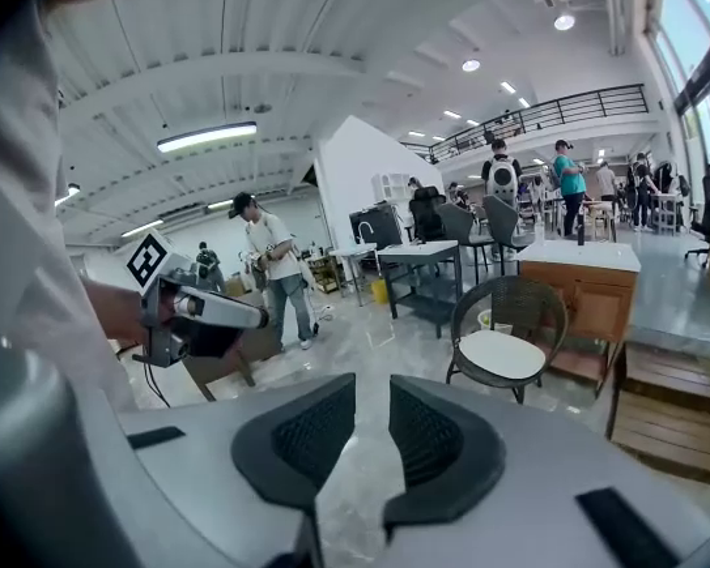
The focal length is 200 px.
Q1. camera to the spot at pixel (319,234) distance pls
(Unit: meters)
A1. Along the camera's viewing axis, the spot at pixel (319,234) is 6.18 m out.

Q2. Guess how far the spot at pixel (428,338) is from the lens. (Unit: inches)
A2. In camera coordinates, the spot at pixel (428,338) has a depth of 65 in.

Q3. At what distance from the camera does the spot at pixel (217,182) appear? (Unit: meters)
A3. Relative to the camera, the spot at pixel (217,182) sits at a depth of 3.91 m.

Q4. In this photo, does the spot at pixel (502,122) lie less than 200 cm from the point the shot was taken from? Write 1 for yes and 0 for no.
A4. 0

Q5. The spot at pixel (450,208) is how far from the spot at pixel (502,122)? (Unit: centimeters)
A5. Measured point to point, the spot at pixel (502,122) and the spot at pixel (450,208) are 606 cm apart.

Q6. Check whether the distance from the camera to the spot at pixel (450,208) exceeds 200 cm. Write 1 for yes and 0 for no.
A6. 0

